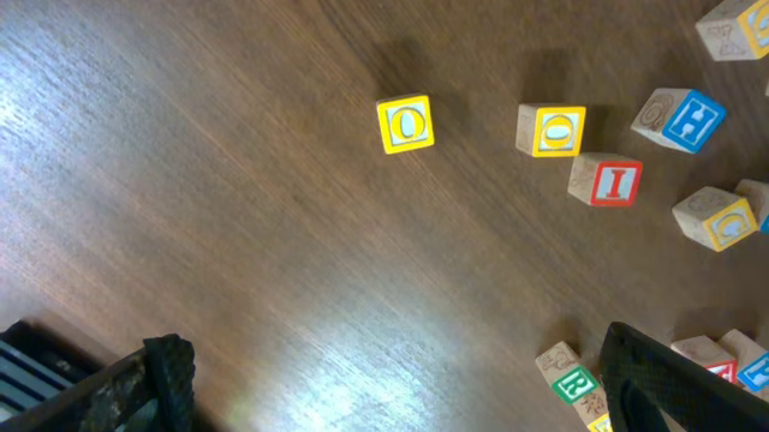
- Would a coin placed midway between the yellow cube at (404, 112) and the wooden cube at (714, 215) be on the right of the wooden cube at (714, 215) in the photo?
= no
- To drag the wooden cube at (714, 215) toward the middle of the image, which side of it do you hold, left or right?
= left
